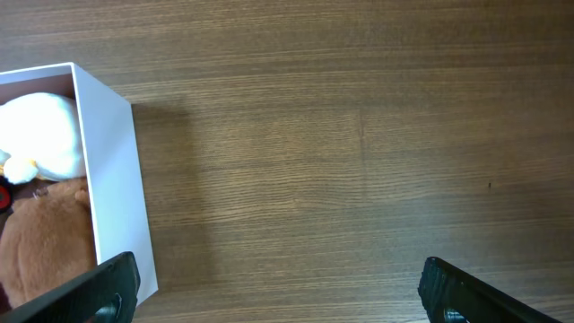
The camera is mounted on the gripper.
Operator: Measured only along the gripper's pointing direction, how far away from the fingertips is the white toy at (40, 137) (inches)? A rough figure will do.
Robot: 5 inches
Operator: Give me the side offset to the white toy at (40, 137), measured from the fingertips. Measure in inches. A rough figure will do.
Robot: left: 7 inches
